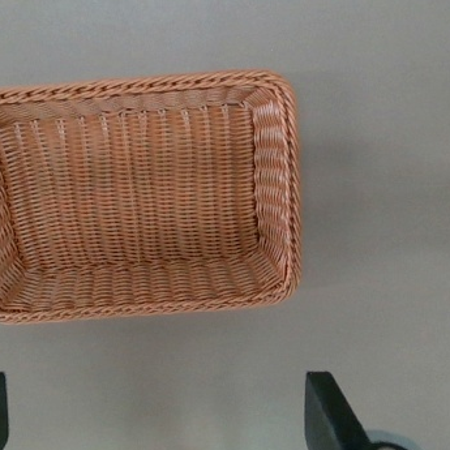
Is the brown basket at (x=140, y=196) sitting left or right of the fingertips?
Left.
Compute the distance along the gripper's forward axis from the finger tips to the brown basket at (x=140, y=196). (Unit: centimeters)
The brown basket at (x=140, y=196): 39.3 centimeters.
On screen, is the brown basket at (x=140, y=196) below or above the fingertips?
In the image, the brown basket at (x=140, y=196) is above the fingertips.
